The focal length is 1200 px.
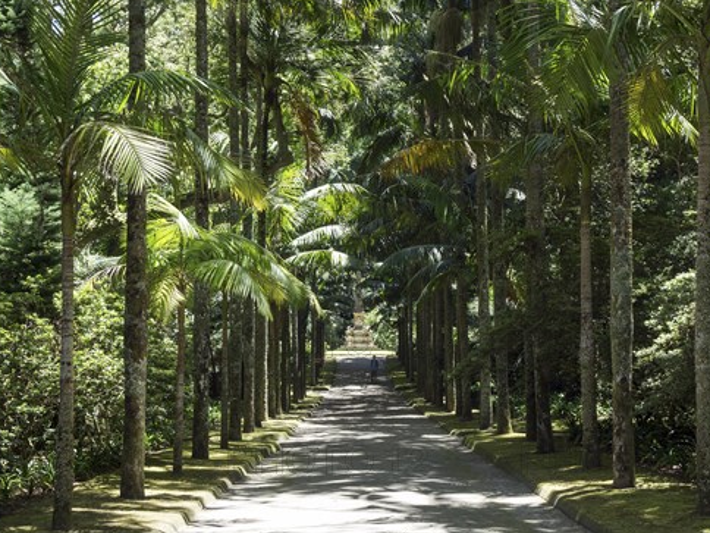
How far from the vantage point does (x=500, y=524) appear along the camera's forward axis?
14.5 meters

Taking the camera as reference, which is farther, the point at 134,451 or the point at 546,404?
the point at 546,404

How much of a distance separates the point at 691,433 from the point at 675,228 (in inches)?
166

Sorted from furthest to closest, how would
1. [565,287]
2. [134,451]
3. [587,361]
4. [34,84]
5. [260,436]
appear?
[260,436] > [565,287] > [587,361] > [134,451] > [34,84]

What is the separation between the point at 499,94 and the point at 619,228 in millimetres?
6074

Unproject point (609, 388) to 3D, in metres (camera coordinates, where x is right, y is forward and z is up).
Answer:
(5.20, 24.54, -2.49)

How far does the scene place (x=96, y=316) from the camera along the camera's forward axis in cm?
2376

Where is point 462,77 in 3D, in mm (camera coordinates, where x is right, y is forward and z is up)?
(2058, 22957, 3612)

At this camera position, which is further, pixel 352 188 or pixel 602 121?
pixel 352 188

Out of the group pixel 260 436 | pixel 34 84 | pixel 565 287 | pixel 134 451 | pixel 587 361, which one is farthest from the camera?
pixel 260 436

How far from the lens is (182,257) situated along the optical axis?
20228 mm

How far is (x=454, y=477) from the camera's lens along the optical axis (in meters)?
20.6

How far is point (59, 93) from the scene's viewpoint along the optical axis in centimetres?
1365

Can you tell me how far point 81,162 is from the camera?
1337 centimetres

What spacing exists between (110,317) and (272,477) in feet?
17.2

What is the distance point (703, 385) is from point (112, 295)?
571 inches

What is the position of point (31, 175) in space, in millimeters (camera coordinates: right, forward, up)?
(-4166, 15564, 1171)

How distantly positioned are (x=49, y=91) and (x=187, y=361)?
1689 centimetres

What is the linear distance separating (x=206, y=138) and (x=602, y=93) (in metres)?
7.05

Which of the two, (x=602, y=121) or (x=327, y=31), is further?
(x=327, y=31)

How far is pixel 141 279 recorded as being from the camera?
640 inches

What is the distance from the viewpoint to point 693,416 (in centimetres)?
2077

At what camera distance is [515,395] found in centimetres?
4602
